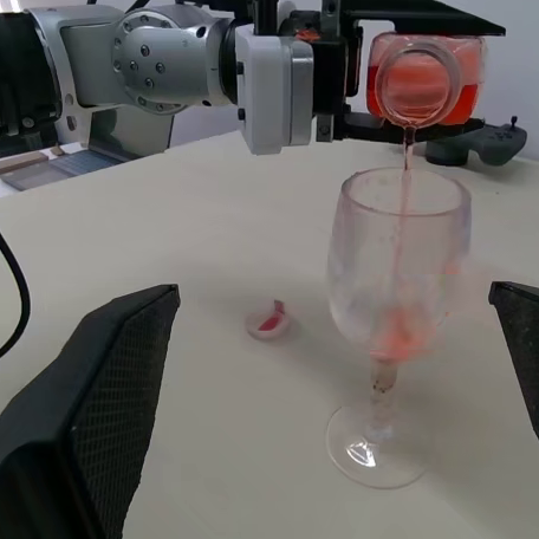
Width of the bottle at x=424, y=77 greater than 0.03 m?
Yes
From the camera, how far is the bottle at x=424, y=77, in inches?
Approximately 8.6 in.
